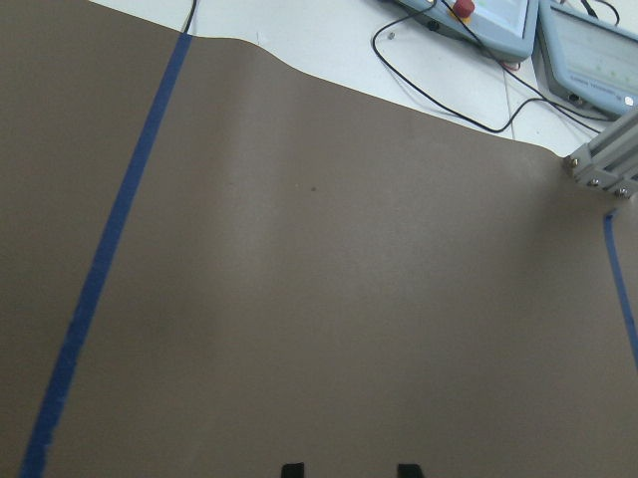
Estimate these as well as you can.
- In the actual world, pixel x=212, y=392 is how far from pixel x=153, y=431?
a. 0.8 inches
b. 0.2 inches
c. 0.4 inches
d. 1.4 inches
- d.
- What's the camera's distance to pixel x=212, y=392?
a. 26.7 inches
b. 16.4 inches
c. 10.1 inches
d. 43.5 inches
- c.
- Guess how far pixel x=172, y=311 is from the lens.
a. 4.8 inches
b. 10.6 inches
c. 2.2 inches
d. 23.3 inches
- b.
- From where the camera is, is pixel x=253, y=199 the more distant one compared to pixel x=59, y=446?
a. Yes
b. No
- a.
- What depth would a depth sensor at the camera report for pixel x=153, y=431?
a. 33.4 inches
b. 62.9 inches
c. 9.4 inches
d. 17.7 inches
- c.
